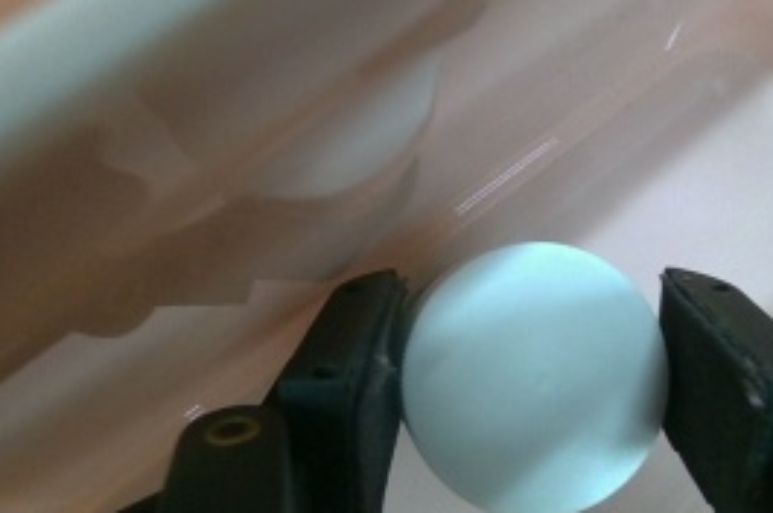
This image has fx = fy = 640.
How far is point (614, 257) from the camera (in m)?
0.150
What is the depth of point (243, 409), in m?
0.071
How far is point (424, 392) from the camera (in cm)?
7.3
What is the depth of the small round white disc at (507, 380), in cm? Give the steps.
True span ≈ 3.3 cm
Edge pixels: (404, 380), (666, 380)
Span in pixels = 666 - 404 = 262 px
Depth = focal length * true span / span in pixels = 640 * 3.3 / 262 = 8.1 cm
